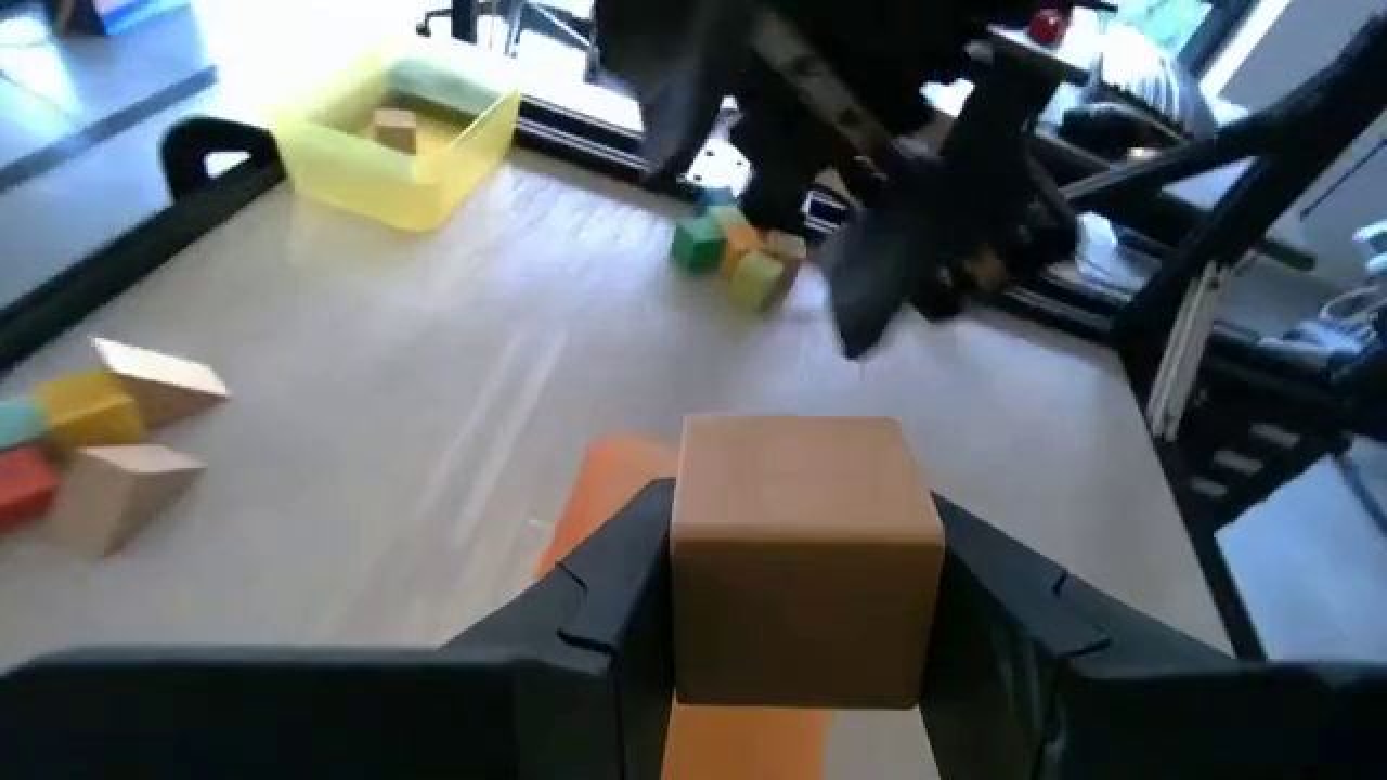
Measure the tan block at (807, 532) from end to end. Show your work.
Real size ≈ 3.8 cm
Edge pixels: (807, 417), (807, 707)
Apparent size = 707 - 417 = 290 px
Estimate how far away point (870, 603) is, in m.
0.081
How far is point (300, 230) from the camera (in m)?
0.484
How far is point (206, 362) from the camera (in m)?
0.391
